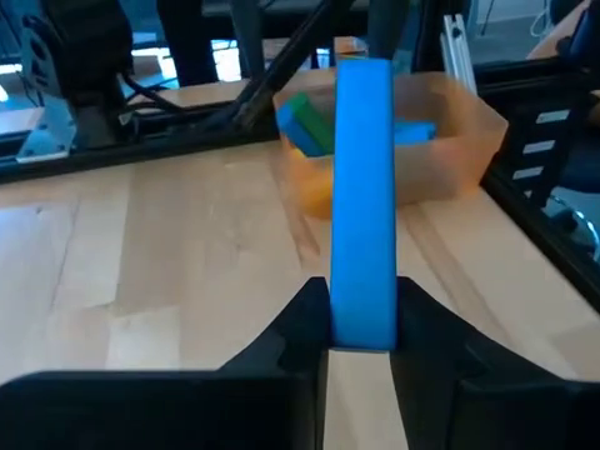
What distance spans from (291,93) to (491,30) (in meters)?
3.055

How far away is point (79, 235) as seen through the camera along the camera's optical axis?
1.165 ft

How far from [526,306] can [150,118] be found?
41.7 cm

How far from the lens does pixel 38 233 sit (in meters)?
0.360

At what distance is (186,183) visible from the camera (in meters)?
0.405

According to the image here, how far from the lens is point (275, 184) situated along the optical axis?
1.300 feet

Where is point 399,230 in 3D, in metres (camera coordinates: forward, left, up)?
(0.340, -0.084, -0.005)

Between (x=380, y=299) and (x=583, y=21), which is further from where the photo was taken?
(x=583, y=21)

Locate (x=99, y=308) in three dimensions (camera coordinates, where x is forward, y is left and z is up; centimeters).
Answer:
(29.5, 14.6, -6.1)

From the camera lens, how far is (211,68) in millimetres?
726

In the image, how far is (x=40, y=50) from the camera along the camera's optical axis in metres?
0.351

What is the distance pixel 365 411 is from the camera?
0.230 m

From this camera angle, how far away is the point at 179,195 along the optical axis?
39.1 cm

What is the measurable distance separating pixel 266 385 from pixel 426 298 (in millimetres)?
62

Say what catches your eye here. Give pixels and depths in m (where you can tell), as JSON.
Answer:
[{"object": "long blue block", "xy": [361, 199], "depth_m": 0.103}, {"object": "orange tray", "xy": [454, 131]}]

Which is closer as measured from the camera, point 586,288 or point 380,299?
point 380,299

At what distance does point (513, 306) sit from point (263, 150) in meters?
0.286

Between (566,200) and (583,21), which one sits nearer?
(583,21)
